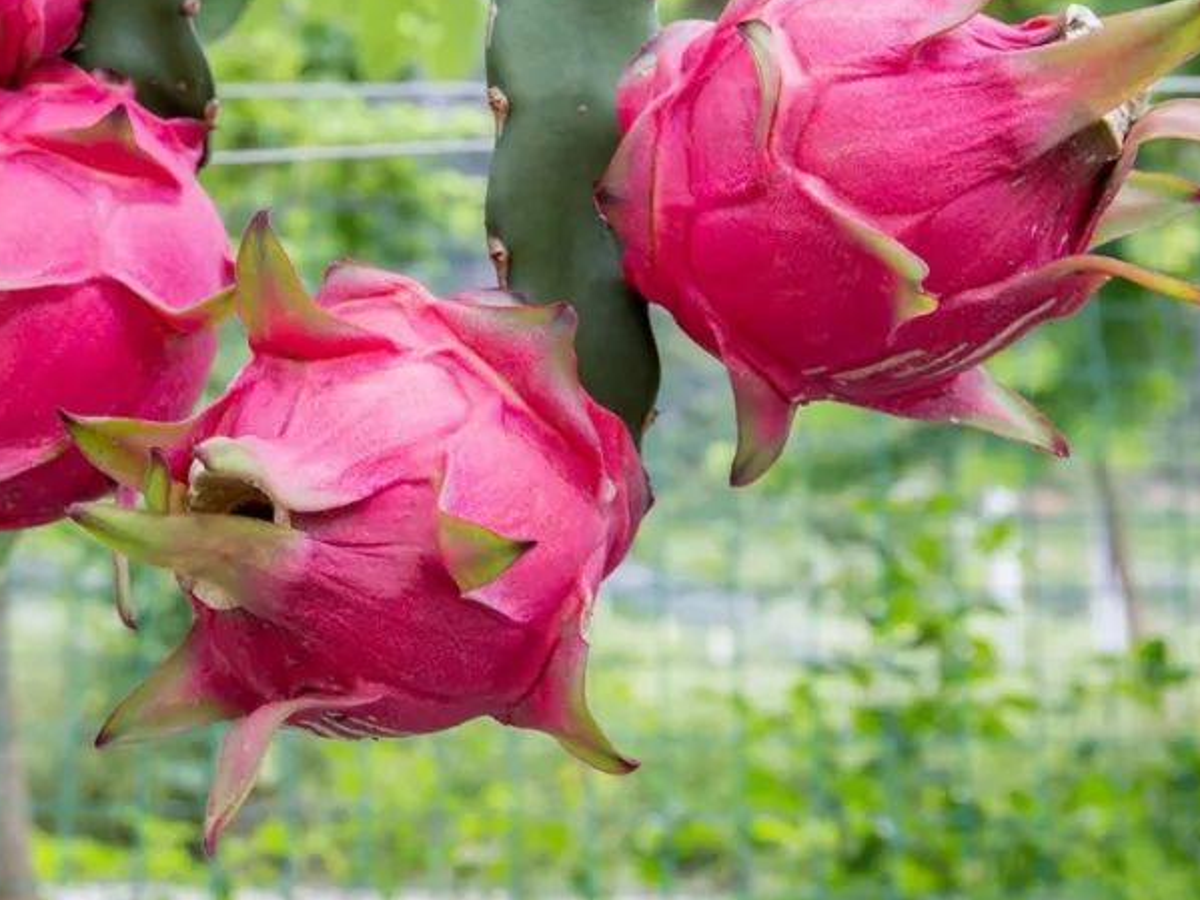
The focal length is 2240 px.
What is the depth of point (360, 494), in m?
0.432
